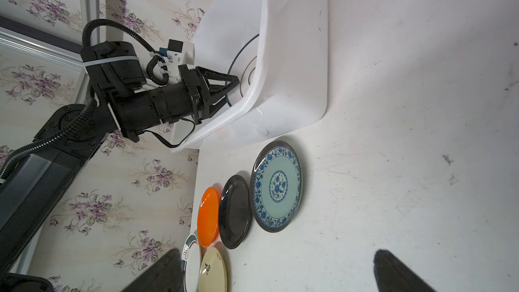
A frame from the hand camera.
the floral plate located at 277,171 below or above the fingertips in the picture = above
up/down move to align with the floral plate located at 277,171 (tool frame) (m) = 0.13 down
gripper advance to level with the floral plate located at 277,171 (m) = 0.26
